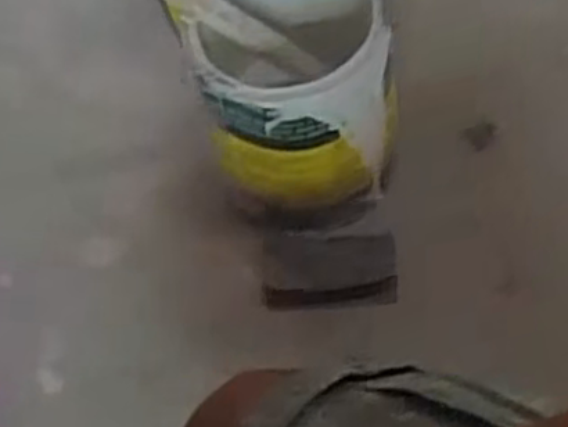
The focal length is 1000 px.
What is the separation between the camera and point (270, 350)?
86.7cm

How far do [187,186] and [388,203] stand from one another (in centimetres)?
18.5

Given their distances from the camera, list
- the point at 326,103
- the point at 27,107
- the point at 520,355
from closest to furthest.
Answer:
1. the point at 326,103
2. the point at 520,355
3. the point at 27,107

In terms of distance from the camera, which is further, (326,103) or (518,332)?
(518,332)

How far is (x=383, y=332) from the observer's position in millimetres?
867

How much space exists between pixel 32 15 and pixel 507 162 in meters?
0.587

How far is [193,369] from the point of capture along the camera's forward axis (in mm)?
877

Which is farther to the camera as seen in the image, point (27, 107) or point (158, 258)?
point (27, 107)

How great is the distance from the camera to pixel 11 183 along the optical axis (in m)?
1.023

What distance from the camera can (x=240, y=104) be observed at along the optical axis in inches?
29.38

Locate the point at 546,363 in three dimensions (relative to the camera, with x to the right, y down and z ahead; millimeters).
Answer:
(222, 127, 861)

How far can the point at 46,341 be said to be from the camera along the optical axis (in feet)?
2.869

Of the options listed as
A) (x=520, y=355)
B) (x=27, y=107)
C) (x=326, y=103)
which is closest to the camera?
(x=326, y=103)

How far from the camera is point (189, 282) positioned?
903 mm

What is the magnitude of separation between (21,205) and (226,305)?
0.271m

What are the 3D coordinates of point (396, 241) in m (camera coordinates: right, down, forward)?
(0.100, 0.025, 0.898)

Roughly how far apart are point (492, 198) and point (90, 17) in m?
0.558

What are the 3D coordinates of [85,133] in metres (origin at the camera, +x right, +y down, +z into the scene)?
(-0.209, -0.084, 1.043)

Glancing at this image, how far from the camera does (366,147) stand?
821mm

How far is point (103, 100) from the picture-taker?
3.459 ft

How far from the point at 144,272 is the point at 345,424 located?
381 millimetres

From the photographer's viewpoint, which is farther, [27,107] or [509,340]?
[27,107]

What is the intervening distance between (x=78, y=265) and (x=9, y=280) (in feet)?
0.210
